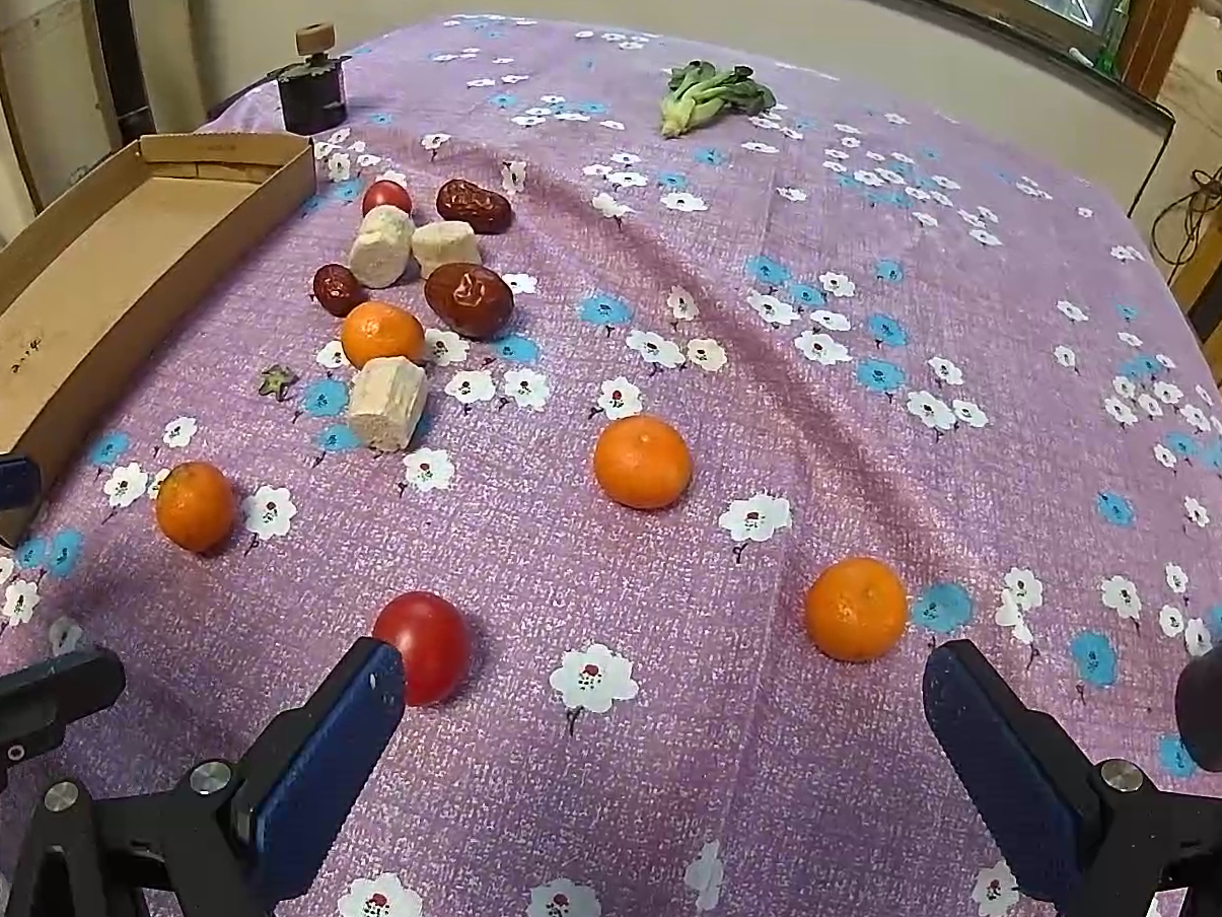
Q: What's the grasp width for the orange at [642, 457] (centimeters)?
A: Approximately 3.4 centimeters
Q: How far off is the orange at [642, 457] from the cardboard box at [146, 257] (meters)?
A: Approximately 0.353 meters
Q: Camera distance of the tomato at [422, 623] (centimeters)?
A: Approximately 16.2 centimeters
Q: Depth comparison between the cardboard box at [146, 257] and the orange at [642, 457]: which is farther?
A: The cardboard box
